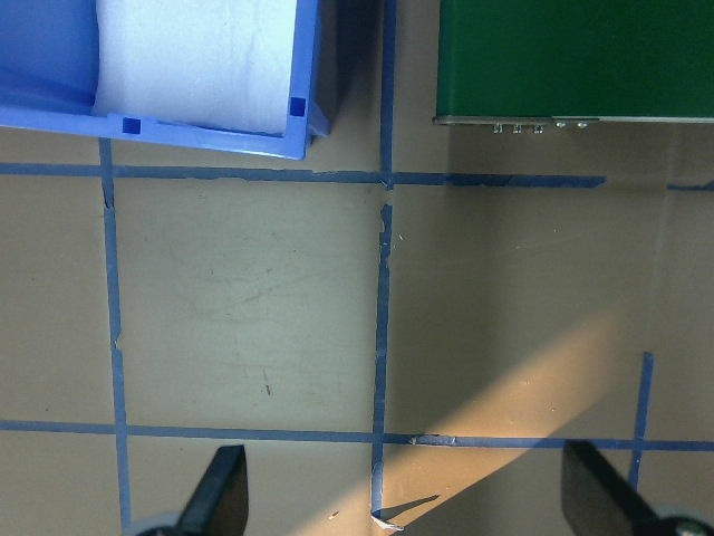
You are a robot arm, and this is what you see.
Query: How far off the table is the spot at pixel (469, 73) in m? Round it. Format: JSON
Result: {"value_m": 0.07}
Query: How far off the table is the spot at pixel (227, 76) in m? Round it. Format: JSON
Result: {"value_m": 0.03}
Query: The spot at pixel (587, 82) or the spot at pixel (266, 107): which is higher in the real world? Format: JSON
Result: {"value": "spot at pixel (587, 82)"}
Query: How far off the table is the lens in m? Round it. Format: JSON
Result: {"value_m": 0.45}
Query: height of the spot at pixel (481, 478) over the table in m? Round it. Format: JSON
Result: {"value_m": 0.00}
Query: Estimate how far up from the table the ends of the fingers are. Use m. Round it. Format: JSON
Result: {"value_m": 0.30}
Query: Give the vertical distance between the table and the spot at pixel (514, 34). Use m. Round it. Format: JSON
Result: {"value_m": 0.07}
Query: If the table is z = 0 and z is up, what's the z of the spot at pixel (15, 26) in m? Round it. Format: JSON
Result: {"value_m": 0.11}
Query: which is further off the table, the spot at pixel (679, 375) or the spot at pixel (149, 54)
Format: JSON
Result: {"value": "spot at pixel (149, 54)"}
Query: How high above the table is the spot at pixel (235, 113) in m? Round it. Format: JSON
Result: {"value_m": 0.03}
